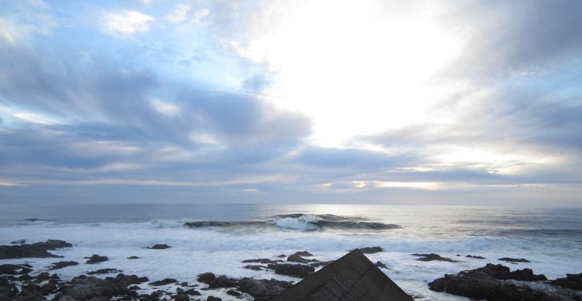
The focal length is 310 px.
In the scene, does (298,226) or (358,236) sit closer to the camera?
(358,236)

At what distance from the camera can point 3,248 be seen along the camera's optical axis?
20.6m

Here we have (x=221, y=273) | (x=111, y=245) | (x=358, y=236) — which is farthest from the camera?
(x=358, y=236)

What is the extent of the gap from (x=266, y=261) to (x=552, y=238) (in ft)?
107

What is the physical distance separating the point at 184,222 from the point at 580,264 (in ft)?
137

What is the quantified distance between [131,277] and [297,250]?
12454mm

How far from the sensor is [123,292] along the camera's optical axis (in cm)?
1241

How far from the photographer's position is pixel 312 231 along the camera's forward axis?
1491 inches

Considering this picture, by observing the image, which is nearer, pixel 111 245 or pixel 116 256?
pixel 116 256

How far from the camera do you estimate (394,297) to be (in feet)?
17.4

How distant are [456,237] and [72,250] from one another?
117 feet

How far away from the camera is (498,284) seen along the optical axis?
12.2m

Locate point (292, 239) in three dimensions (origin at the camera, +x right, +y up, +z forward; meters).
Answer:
(0.18, -8.03, 27.81)

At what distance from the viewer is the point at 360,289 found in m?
4.76

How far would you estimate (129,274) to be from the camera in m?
15.7

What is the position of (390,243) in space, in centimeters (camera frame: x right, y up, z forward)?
(845, -792, 2609)

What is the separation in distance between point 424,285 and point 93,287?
14.1m

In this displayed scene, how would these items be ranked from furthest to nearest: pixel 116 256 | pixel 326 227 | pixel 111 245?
pixel 326 227
pixel 111 245
pixel 116 256

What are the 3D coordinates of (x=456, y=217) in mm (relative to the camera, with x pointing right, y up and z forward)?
(33434, -13638, 62375)

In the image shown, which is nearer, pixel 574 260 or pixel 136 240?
pixel 574 260

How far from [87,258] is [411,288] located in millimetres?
19448

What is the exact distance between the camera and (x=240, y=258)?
20250mm

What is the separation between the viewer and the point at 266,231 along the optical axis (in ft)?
121
